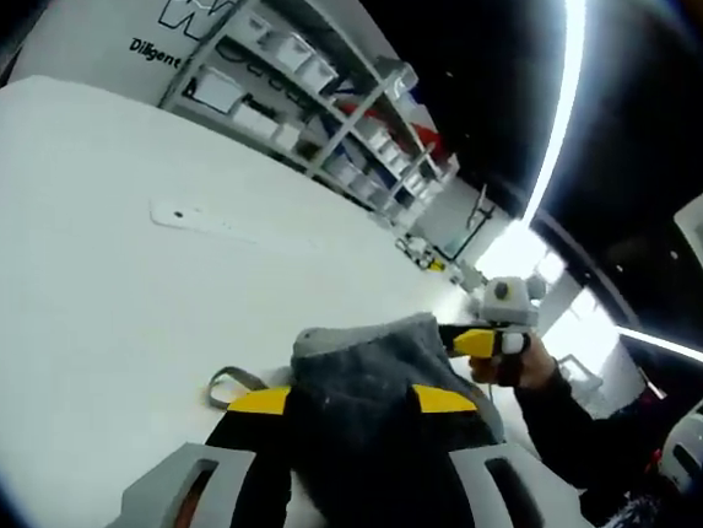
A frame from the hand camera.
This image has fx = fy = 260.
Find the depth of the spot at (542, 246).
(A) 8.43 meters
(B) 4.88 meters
(B) 4.88 meters
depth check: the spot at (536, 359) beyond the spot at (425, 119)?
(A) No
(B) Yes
(A) No
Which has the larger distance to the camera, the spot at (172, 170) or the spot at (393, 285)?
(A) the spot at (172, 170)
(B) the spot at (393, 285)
(B) the spot at (393, 285)
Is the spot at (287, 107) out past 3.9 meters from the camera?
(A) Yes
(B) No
(B) No
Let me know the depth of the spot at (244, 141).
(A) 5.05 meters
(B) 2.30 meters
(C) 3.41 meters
(B) 2.30 meters
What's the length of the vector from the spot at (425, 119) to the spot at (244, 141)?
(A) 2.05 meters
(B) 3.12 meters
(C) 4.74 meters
(B) 3.12 meters
